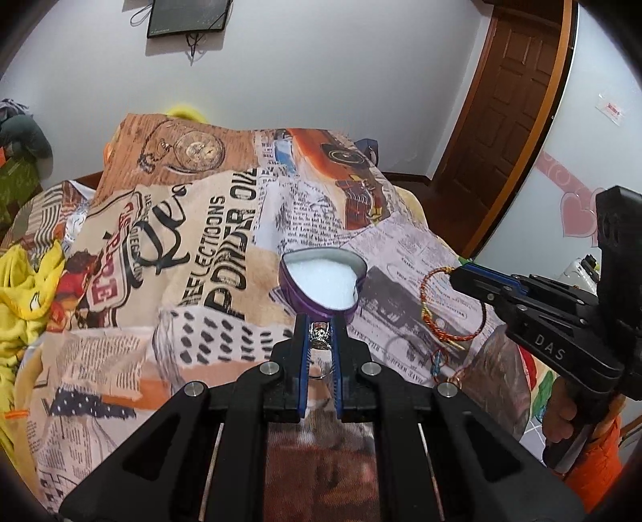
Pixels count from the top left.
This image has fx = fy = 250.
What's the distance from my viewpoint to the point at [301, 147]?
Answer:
Estimated at 68.6 cm.
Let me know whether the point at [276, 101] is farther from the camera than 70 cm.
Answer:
Yes
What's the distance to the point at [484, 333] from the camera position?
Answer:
The depth is 25.9 cm.
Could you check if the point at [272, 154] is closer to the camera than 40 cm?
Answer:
No
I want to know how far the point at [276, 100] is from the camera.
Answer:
Looks like 118.8 cm.
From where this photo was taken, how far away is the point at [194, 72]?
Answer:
Its depth is about 86.5 cm.
